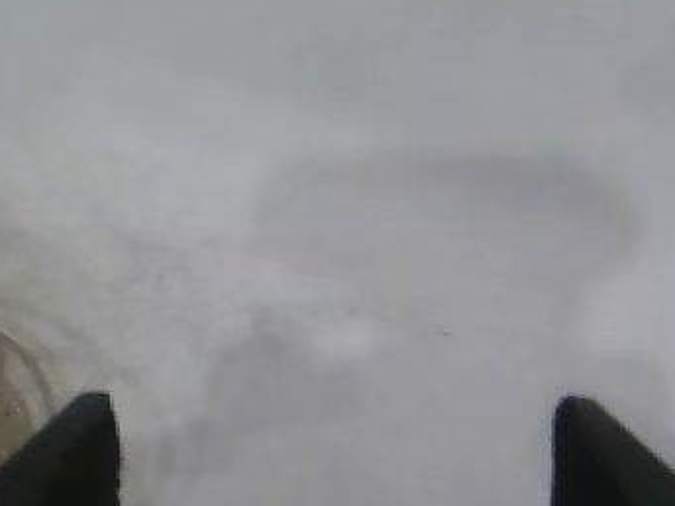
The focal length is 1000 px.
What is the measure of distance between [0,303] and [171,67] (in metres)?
0.068

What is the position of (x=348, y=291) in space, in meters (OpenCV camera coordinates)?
(0.002, 0.009, 0.226)

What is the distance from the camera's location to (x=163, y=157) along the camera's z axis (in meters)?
0.234

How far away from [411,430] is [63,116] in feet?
0.357

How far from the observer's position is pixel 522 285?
0.221 m

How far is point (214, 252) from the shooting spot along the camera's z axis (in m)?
0.231

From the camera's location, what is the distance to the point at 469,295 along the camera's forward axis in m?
0.223

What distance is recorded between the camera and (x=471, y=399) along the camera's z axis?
221 mm

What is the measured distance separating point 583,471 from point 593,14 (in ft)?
0.462

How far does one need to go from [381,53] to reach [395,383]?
75mm

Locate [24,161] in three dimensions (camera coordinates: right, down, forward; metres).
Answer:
(-0.074, -0.022, 0.238)

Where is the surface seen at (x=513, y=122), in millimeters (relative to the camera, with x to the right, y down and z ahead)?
(39, -29, 224)

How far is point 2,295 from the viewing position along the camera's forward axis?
0.777 ft

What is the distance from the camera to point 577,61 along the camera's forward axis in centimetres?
22.3

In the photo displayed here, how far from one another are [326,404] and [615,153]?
3.32 inches

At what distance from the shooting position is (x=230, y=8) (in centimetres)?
23.4

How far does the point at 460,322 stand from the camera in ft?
0.730
